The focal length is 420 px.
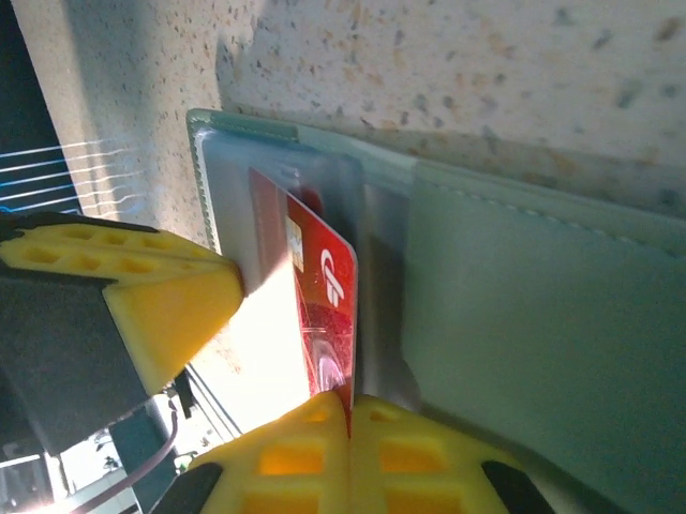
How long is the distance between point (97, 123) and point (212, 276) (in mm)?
254

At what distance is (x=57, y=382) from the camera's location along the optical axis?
0.11 meters

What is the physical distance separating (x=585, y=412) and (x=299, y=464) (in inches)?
1.89

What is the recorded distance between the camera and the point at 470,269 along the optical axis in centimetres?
7.6

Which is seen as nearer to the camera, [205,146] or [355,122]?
[355,122]

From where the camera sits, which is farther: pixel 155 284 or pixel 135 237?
pixel 135 237

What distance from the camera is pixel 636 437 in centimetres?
6.2

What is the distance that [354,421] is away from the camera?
0.08 metres

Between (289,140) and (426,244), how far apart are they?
5.0cm

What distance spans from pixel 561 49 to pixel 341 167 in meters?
0.05

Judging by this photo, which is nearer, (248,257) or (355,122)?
(355,122)

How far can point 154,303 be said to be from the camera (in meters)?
0.11

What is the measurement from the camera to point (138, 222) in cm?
29.9

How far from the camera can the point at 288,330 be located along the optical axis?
14.6 cm

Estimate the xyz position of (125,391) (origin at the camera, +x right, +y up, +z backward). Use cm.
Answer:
(-6.0, -3.5, -11.3)

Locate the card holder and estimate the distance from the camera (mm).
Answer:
[516, 321], 72 mm

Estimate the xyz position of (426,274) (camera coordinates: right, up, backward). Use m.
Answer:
(0.016, -0.003, -0.084)

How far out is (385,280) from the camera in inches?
3.72
